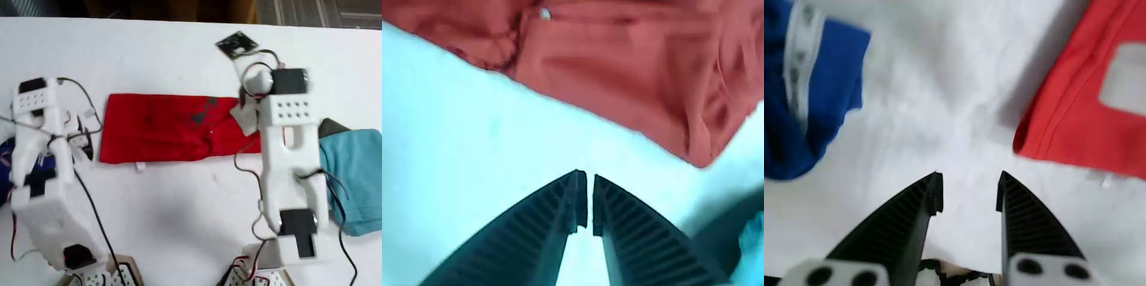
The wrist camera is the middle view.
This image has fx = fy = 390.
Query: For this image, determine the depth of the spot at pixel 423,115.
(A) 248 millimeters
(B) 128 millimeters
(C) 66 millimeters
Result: A
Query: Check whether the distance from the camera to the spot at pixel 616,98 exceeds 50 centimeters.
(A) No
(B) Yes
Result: A
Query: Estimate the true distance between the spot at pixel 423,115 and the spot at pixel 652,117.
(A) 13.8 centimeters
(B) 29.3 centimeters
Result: A
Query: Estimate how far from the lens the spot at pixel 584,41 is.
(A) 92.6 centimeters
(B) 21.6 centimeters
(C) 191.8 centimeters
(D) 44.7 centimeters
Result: B
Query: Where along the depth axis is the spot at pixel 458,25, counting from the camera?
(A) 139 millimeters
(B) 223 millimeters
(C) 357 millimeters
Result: B
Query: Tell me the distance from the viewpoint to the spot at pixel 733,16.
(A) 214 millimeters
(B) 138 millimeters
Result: A
